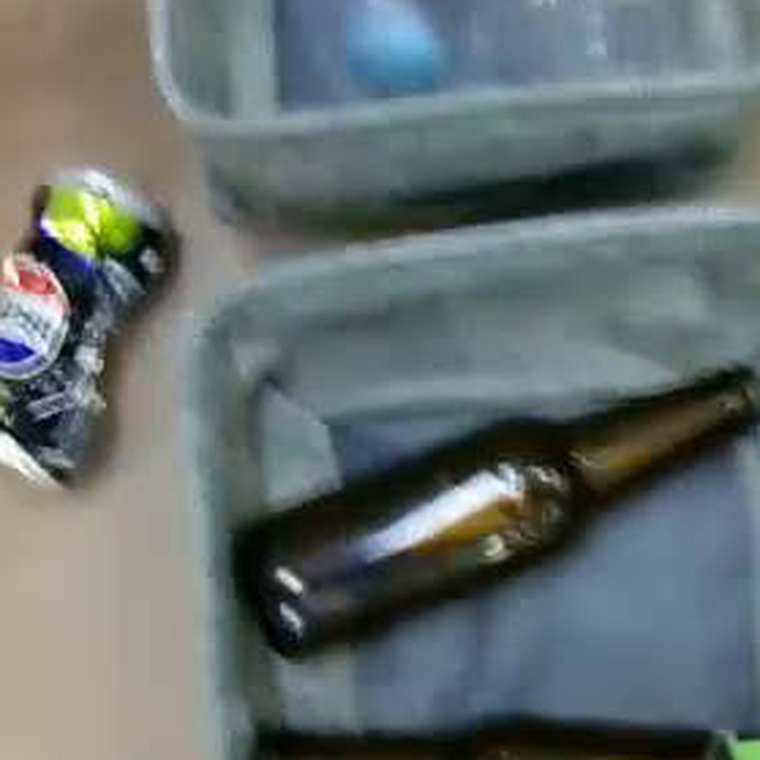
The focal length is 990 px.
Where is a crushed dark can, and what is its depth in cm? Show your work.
Location: (99, 251)
Endpoints: (3, 464), (122, 186)
Span in the image = sqrt((122 - 3)**2 + (464 - 186)**2) = 302 px
True span ~ 11.9 cm
Distance = focal length * true span / span in the image = 990 * 11.9 / 302 = 39.0 cm
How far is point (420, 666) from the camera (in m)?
0.371
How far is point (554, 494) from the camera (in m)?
0.316
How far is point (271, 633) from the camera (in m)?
0.336
